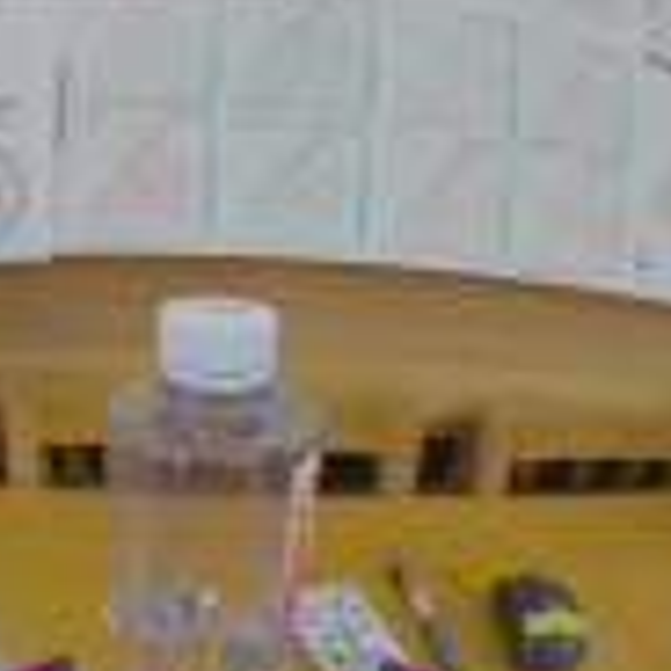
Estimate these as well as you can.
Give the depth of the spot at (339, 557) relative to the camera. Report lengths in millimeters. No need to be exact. Depth: 452mm.
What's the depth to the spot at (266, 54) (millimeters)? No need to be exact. The spot at (266, 54) sits about 466mm away.
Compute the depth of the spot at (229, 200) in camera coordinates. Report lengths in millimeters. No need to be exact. Somewhere near 491mm.
